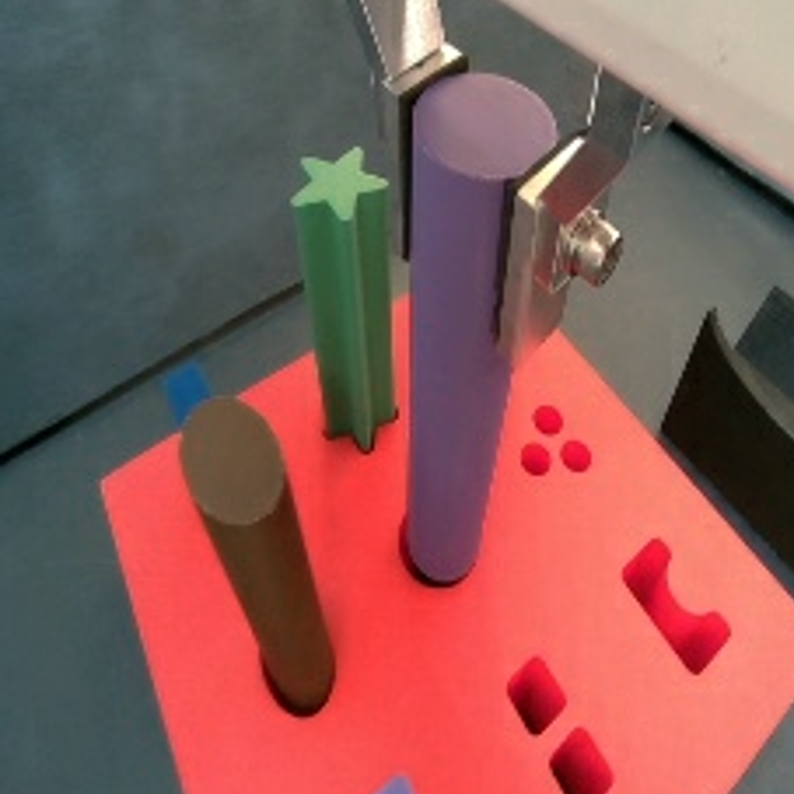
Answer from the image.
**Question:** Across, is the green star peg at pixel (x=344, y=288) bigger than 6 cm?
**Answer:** Nope.

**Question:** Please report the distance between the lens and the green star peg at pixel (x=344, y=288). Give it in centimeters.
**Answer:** 21 cm, roughly.

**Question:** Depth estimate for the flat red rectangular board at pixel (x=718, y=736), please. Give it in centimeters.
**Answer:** About 20 cm from the camera.

